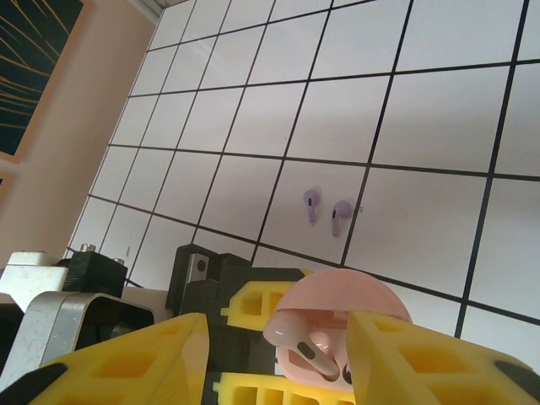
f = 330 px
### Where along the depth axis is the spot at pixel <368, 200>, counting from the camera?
12.1 inches

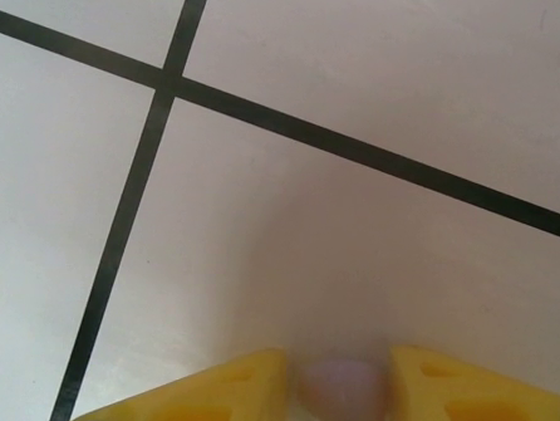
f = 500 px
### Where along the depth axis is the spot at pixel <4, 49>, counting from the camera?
3.9 inches

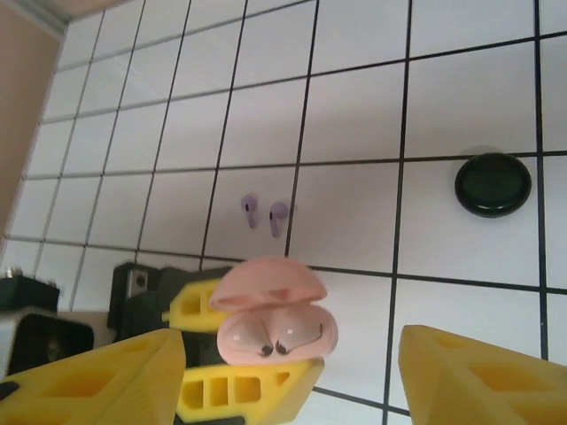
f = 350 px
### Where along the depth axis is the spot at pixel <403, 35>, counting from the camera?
13.1 inches

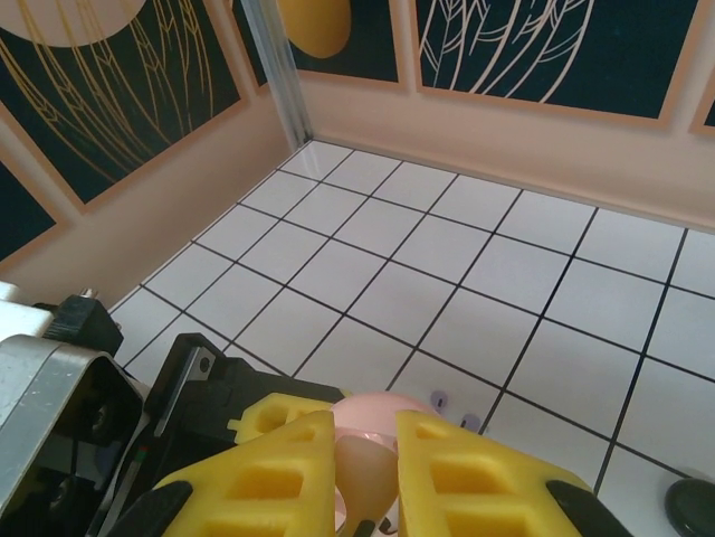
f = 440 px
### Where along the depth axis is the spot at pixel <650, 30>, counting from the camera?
17.6 inches

